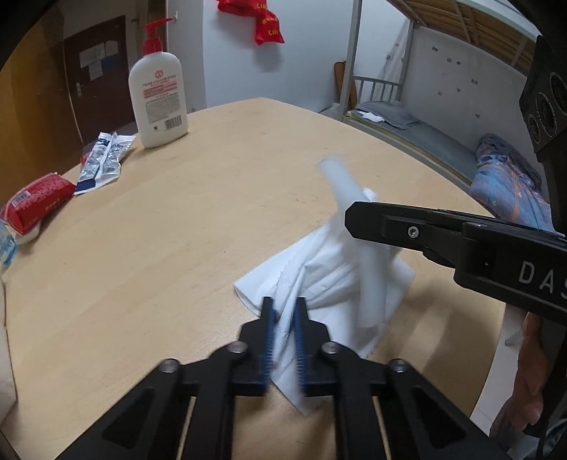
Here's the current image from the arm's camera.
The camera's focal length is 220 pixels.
is there a white cloth here
Yes or no? -> yes
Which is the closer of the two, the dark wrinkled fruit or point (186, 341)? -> dark wrinkled fruit not found
I want the one farther from the camera, point (318, 195) or point (259, 249). -> point (318, 195)
Point to the table, then give the depth in inches. -> (172, 230), 6.6 inches
How far is point (300, 355) from me, looking through this camera in inches? Digits only. -> 2.9
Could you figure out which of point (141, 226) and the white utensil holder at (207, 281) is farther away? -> no white utensil holder in view
Give a pixel on any packets, and its distance along the optical axis in inches. -> (101, 161), 9.0 inches
